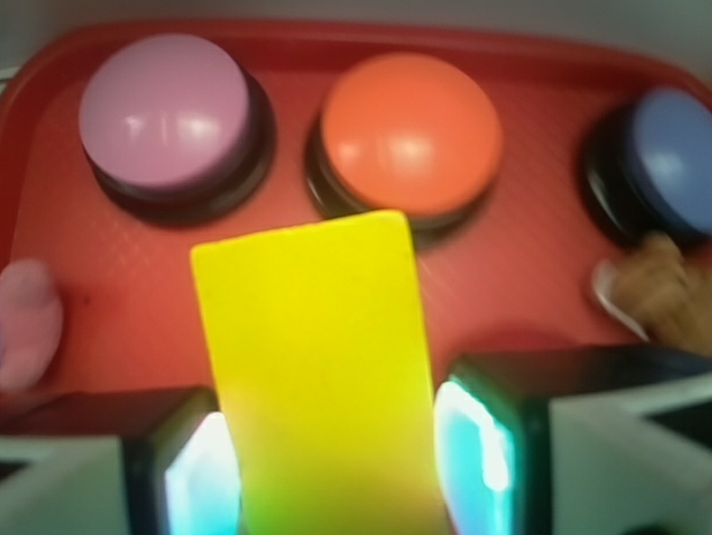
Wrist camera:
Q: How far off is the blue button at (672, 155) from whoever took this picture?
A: About 0.16m.
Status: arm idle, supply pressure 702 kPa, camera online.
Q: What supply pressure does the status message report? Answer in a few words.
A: 702 kPa
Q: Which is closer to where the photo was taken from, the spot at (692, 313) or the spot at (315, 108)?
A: The spot at (692, 313).
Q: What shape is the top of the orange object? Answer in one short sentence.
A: Its top is a round, smooth dome.
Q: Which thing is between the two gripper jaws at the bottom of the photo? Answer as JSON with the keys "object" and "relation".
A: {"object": "flat-faced yellow block", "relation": "between the gripper jaws"}
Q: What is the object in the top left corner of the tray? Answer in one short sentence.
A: It is a push button with a pinkish-purple top and a black base.
